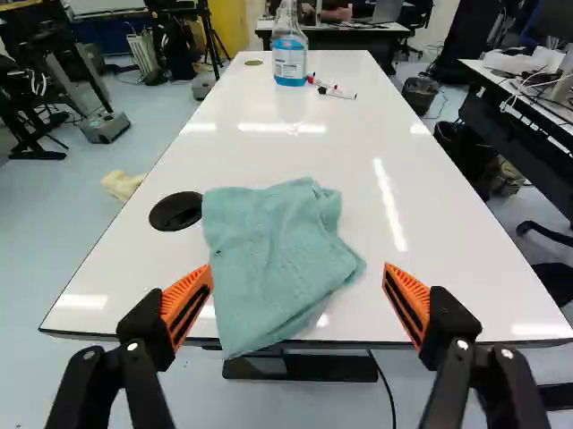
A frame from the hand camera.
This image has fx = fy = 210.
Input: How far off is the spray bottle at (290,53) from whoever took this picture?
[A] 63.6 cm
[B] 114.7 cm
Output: A
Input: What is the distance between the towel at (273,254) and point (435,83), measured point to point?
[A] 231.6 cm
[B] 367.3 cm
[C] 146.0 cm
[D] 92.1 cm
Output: A
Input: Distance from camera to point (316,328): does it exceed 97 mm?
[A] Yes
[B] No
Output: A
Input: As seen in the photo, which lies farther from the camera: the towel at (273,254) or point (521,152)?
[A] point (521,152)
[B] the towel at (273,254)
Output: A
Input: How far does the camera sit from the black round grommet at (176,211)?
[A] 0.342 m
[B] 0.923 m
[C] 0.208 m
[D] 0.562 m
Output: A
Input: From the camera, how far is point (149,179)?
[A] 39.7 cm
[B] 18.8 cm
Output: A
